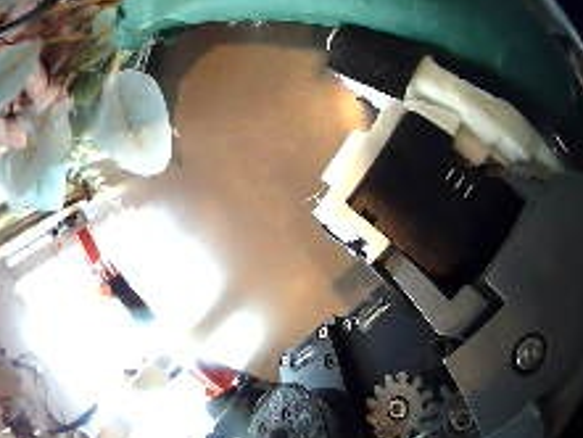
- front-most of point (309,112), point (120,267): point (309,112)
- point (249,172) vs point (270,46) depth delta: 3.4 cm
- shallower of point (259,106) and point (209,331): point (259,106)
